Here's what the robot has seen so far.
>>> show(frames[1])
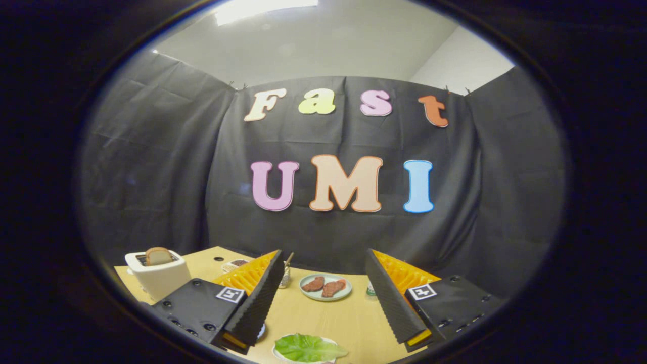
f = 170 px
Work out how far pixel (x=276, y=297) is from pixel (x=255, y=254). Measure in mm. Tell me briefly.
Best guess: 453mm.
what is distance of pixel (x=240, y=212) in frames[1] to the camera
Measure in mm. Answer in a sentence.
I'd estimate 859mm.
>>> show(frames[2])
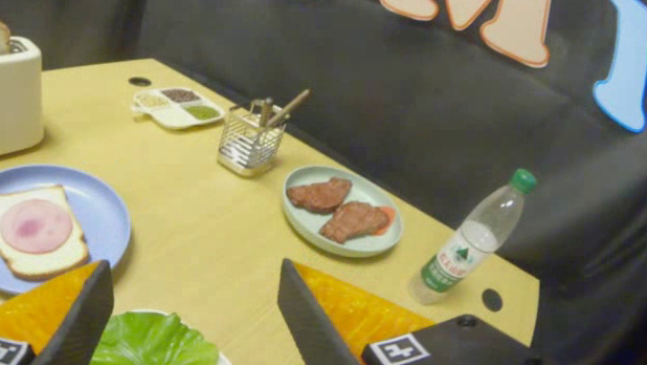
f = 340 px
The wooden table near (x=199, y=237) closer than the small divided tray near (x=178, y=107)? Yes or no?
yes
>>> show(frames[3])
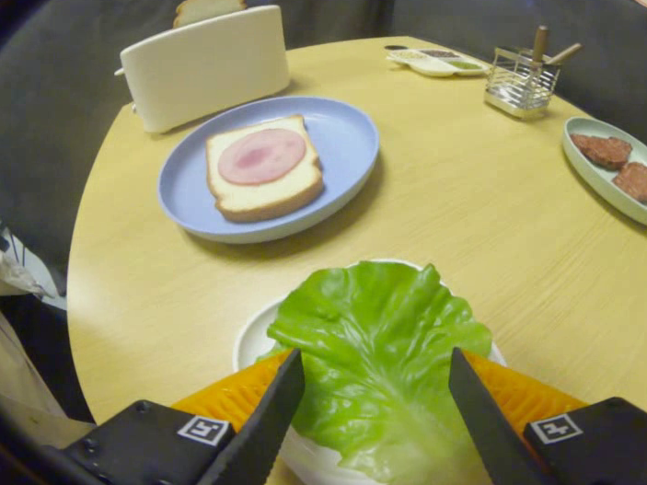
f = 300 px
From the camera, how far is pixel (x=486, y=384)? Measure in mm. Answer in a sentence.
That's 95mm.
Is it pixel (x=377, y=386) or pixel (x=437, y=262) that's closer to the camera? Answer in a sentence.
Pixel (x=377, y=386) is the nearer one.
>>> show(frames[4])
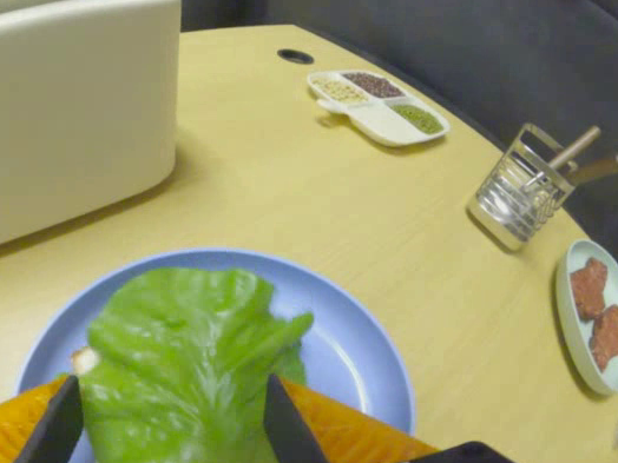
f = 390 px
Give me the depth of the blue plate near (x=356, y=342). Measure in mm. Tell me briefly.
Approximately 222mm.
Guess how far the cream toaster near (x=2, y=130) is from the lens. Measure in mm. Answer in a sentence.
It's about 144mm away.
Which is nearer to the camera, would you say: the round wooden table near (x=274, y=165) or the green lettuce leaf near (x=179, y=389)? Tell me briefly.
The green lettuce leaf, it seems.
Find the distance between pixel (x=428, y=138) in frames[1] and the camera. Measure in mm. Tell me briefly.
Maybe 830mm.
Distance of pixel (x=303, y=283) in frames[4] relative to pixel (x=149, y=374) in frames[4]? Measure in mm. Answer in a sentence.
It's about 113mm.
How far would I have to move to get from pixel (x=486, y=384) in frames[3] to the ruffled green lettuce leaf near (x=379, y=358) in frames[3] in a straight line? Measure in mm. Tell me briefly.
Straight line: 56mm.
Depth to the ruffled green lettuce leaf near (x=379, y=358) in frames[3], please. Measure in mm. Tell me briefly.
138mm or so.
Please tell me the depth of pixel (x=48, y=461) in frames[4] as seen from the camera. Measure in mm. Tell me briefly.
Roughly 77mm from the viewpoint.
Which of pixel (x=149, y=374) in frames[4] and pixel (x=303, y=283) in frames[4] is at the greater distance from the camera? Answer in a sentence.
I think pixel (x=303, y=283) in frames[4].
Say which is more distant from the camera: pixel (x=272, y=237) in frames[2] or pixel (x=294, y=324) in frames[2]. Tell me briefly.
Probably pixel (x=272, y=237) in frames[2].
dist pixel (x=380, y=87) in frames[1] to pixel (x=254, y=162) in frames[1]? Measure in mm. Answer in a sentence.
My estimate is 1022mm.
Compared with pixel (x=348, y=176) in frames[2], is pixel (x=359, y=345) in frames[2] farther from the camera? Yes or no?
no
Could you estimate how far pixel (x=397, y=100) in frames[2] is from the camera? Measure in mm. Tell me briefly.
Approximately 680mm.
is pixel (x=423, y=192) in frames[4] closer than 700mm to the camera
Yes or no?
yes
